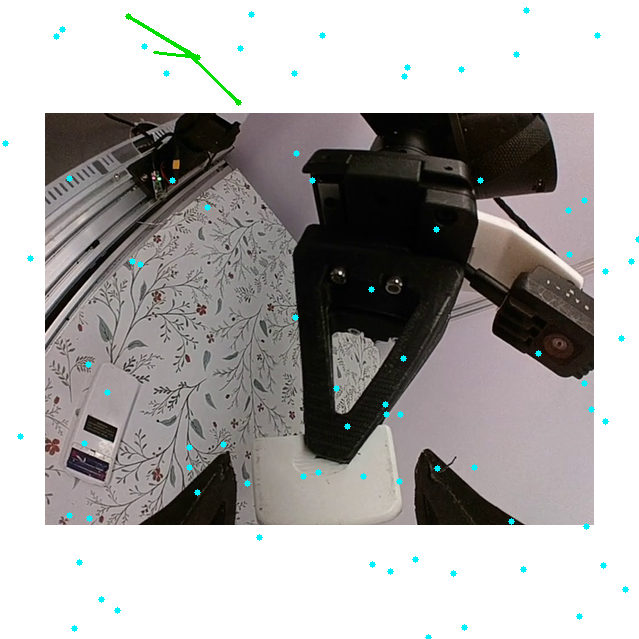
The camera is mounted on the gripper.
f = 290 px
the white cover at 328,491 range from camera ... 8 cm
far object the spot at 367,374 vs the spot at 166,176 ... The spot at 367,374
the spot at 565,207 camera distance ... 53 cm
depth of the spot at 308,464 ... 9 cm
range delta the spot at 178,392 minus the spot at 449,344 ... -47 cm
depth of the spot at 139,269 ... 35 cm
